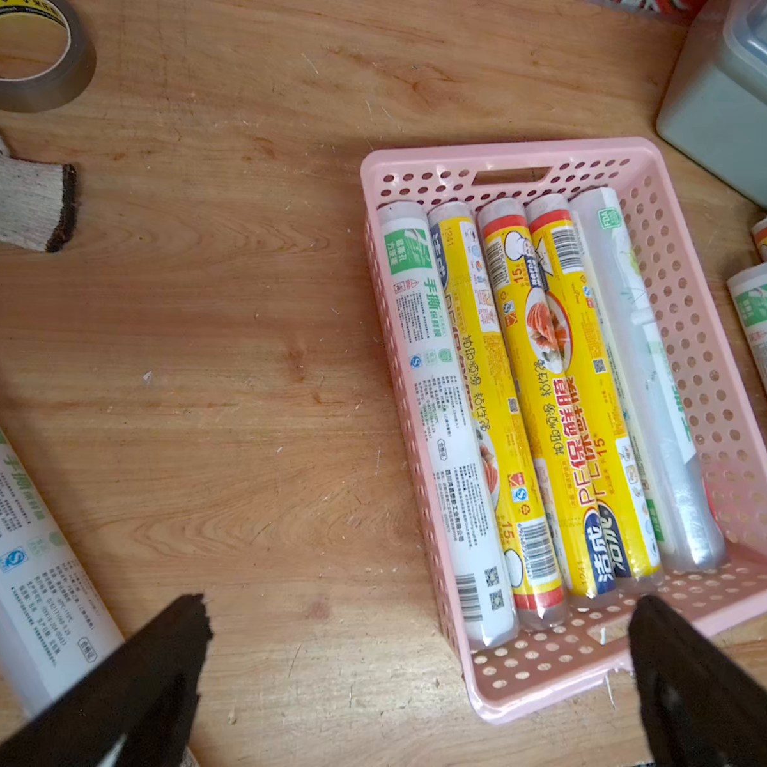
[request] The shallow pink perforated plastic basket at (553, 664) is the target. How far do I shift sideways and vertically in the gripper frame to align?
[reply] right by 3.4 inches; down by 7.0 inches
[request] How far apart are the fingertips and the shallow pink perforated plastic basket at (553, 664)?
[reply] 8.7 inches
